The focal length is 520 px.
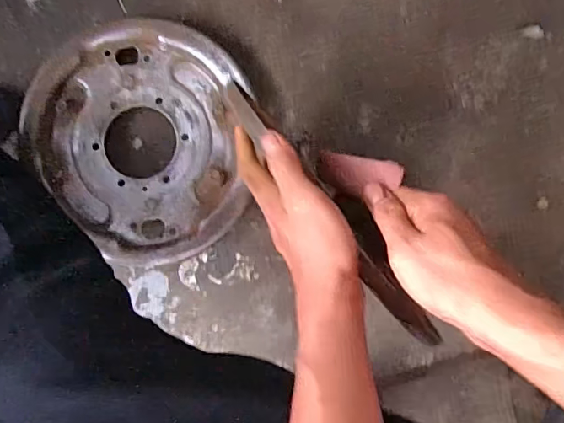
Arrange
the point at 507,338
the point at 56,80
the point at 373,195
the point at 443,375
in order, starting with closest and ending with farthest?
the point at 507,338 < the point at 373,195 < the point at 56,80 < the point at 443,375

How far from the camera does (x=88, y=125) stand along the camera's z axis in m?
0.634

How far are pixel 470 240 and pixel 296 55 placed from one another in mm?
419

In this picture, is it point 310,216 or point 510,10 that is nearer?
point 310,216

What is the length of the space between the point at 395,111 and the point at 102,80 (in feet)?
1.211

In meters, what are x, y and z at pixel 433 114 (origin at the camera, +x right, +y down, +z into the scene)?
(0.188, -0.121, 0.664)

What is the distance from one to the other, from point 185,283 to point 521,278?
0.418 meters

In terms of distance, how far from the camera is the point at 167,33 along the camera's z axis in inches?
25.04

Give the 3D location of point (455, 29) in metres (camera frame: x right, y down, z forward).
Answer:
(0.214, -0.225, 0.659)

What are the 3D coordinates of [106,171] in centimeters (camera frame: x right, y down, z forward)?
(-22.0, -5.0, 63.8)

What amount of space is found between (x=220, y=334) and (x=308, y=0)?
1.450 feet

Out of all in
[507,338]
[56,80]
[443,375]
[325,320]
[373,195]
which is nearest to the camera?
[507,338]

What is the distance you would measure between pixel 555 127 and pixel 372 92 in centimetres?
22.8

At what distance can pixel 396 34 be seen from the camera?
66.2cm

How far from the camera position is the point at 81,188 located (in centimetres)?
64.2

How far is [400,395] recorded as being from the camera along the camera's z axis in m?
0.679

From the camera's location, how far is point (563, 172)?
0.668 meters

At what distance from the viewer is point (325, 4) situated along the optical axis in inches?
26.04

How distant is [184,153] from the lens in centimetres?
64.1

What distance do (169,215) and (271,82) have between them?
213mm

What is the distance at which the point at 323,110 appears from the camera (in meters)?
0.665

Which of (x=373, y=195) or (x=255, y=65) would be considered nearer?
(x=373, y=195)

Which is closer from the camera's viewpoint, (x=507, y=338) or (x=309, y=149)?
(x=507, y=338)
